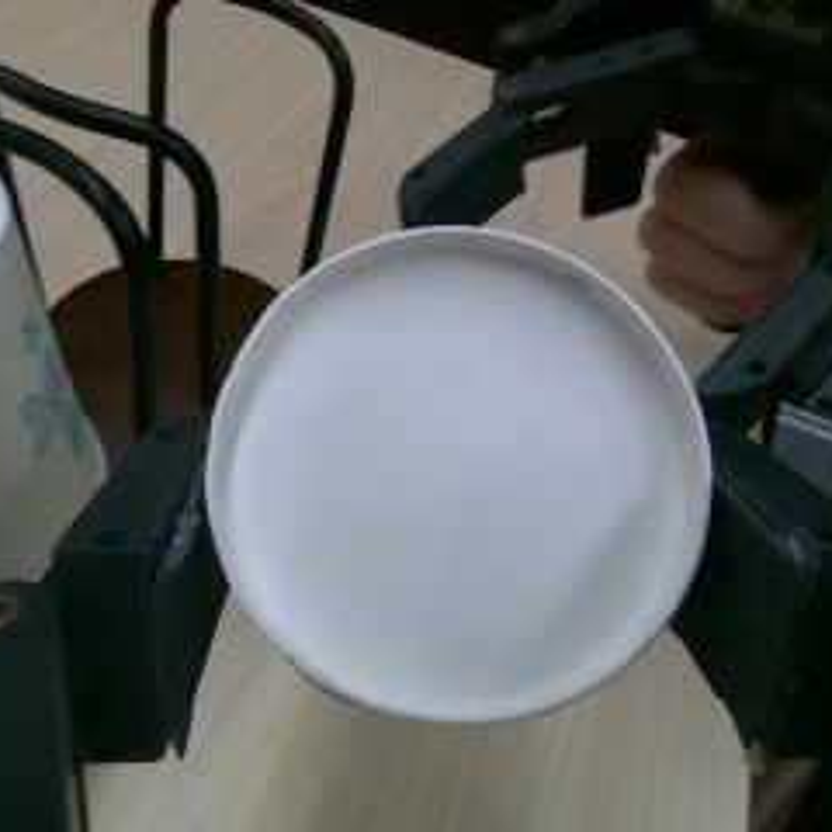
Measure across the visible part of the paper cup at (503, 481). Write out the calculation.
True size: about 5.2 cm
Edges: (214, 440), (705, 511)
Apparent size = sqrt((705 - 214)^2 + (511 - 440)^2) = 496 px
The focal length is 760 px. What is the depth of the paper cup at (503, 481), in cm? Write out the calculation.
Distance = focal length * true size / apparent size = 760 * 5.2 / 496 = 8.0 cm
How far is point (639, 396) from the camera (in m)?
0.08
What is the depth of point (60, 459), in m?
0.16
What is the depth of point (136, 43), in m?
0.45
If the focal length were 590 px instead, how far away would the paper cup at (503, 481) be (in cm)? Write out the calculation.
Distance = focal length * true size / apparent size = 590 * 5.2 / 496 = 6.2 cm
